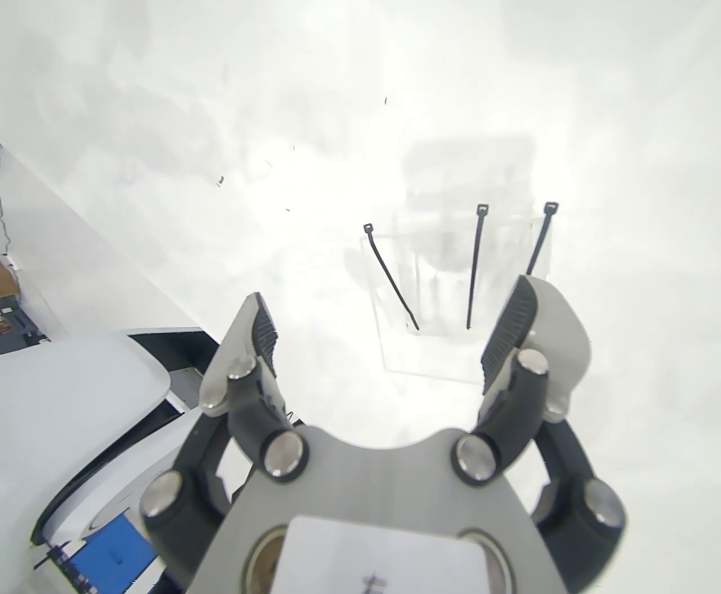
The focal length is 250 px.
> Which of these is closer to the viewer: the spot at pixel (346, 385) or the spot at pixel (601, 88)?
the spot at pixel (601, 88)
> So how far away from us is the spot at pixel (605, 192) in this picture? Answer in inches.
approx. 5.0 inches
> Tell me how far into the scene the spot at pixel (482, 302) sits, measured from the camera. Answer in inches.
approx. 6.7 inches
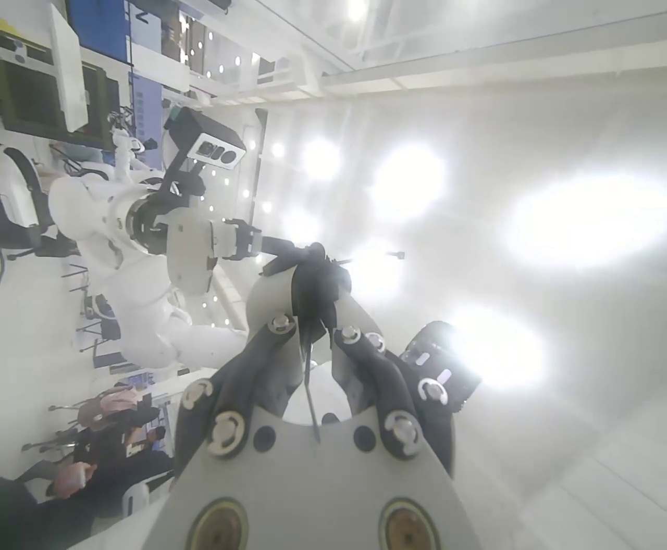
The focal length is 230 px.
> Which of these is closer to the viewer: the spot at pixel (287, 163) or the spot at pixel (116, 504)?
the spot at pixel (116, 504)
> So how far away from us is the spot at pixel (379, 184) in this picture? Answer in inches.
approx. 175.7 inches
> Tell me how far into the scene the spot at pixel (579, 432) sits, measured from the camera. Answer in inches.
approx. 119.2 inches
